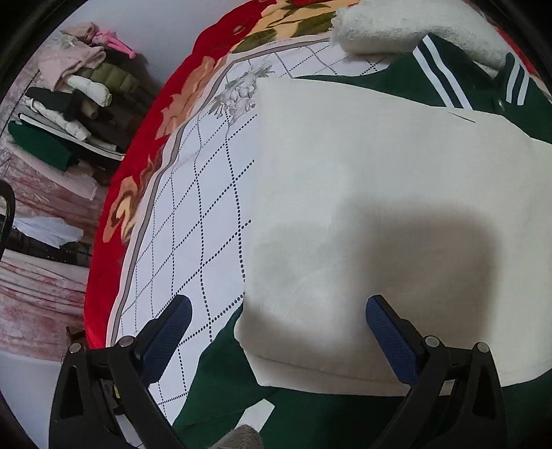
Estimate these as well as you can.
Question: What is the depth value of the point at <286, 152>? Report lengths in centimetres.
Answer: about 14.6 centimetres

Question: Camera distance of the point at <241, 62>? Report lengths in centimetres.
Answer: about 32.4 centimetres

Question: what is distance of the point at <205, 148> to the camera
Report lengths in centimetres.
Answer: about 27.0 centimetres

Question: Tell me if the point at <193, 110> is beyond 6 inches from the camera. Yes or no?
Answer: yes

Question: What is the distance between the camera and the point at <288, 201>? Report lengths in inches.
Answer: about 5.7 inches

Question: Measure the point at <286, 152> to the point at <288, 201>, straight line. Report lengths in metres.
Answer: about 0.037 metres

